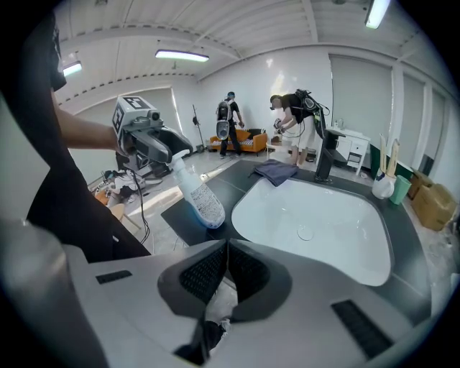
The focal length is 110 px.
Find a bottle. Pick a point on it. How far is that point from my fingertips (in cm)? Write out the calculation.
Where the fingertips would meet: pixel (223, 236), depth ~ 10.7 cm
Bottle: pixel (198, 194), depth ~ 20.5 cm
Forward = object depth - fingertip depth = 20.5 - 10.7 = 9.8 cm
Right of the fingertips ~ -5.5 cm
Down from the fingertips ~ -3.5 cm
Distance = sqrt(forward**2 + right**2 + down**2) = sqrt(9.8**2 + (-5.5)**2 + (-3.5)**2) = 11.8 cm
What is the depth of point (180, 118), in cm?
315.4
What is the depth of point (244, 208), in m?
0.299
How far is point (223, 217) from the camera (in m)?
0.238
